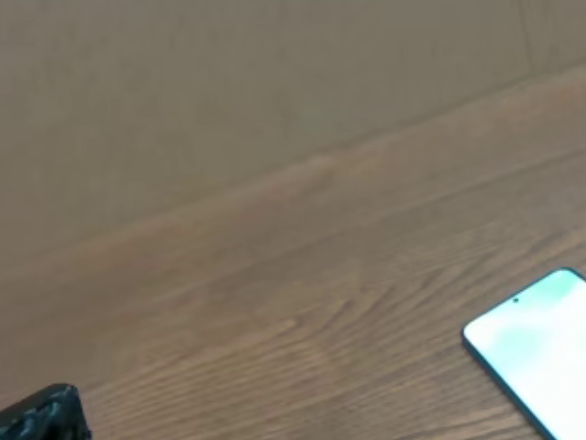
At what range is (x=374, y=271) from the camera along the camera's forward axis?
0.42m

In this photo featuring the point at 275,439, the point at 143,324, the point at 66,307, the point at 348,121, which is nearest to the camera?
the point at 275,439

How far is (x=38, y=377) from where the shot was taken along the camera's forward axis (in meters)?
0.50

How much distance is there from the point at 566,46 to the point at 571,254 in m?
0.30

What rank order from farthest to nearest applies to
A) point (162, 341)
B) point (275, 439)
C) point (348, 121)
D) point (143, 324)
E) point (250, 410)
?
point (348, 121) > point (143, 324) > point (162, 341) > point (250, 410) > point (275, 439)

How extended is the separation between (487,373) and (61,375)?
12.84 inches

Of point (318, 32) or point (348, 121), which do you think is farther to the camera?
point (348, 121)

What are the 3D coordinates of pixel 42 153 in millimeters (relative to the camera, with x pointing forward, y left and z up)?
(661, 251, 69)

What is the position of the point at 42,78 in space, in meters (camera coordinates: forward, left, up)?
(0.623, 0.238, 0.137)

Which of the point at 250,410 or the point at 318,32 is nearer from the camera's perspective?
the point at 250,410

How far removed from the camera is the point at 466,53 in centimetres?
57.8

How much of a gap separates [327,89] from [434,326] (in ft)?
1.05

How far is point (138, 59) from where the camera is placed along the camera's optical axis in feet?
1.99

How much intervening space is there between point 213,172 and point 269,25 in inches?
6.47

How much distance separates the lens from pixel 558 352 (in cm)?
28.9

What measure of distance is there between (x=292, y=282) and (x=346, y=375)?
11.8 centimetres

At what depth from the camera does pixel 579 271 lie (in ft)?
1.11

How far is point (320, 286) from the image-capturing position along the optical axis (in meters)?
0.44

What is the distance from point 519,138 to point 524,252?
15.7 centimetres

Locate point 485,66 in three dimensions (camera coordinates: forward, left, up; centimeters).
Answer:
(58.2, -19.1, 15.2)

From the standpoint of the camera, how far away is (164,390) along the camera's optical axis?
414 millimetres

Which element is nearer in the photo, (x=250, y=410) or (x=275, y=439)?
(x=275, y=439)

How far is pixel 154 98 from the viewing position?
0.62 m
